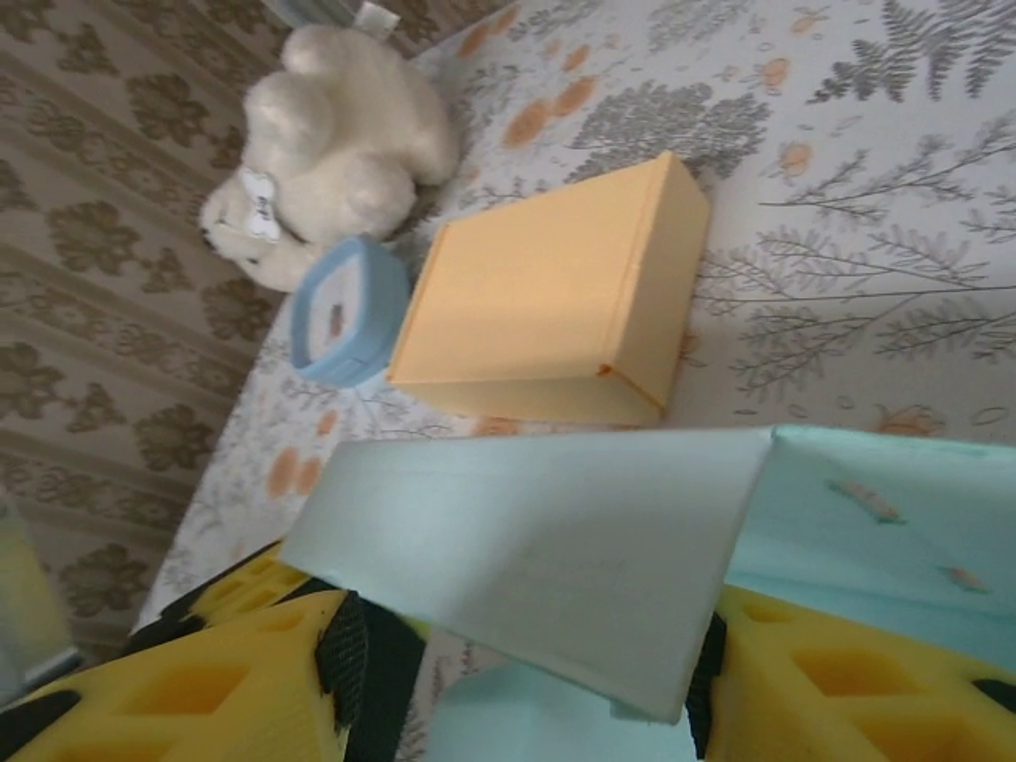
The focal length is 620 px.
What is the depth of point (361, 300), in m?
0.39
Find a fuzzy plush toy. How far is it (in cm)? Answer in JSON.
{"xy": [346, 127], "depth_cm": 41.3}
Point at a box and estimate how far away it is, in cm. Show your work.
Location: (548, 310)
Edges: (521, 418), (574, 184)
Apparent size = √((574 − 521)² + (418 − 184)²) = 240 px
True size ≈ 11.2 cm
Depth = focal length × true size ÷ apparent size = 620 × 11.2 ÷ 240 = 28.9 cm
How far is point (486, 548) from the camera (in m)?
0.11
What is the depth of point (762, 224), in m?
0.26
